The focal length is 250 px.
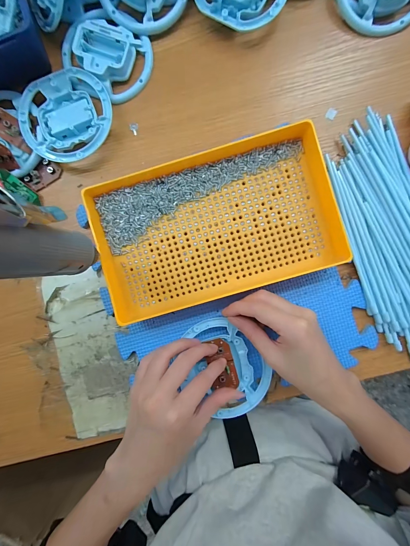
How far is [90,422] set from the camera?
0.302m

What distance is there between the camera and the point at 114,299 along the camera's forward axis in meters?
0.256

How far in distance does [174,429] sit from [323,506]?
0.166m

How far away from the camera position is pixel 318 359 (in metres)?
0.218

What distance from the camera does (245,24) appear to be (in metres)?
0.275

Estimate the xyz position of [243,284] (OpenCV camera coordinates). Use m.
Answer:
(0.043, 0.013, 0.276)

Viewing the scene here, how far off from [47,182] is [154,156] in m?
0.136

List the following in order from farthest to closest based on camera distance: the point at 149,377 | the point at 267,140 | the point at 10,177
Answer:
1. the point at 10,177
2. the point at 267,140
3. the point at 149,377

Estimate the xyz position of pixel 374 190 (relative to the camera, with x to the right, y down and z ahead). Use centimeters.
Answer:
(19.0, -9.2, 27.8)

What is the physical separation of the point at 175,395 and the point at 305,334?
126mm

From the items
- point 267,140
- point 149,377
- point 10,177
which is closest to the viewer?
point 149,377

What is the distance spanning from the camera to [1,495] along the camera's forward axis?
1.909ft

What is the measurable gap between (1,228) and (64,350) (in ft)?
0.809

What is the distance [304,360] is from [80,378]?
0.259m

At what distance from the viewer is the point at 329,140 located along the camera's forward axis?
29.4 centimetres

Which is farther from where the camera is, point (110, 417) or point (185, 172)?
point (110, 417)

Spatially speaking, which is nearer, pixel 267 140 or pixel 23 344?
pixel 267 140

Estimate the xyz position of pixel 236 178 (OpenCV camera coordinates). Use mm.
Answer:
(34, -105, 274)

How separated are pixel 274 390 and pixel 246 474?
3.66 inches

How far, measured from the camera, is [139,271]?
0.280 m

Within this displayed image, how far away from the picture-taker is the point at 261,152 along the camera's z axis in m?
0.269

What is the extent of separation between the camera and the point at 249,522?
0.244 meters

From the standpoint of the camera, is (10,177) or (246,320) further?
(10,177)
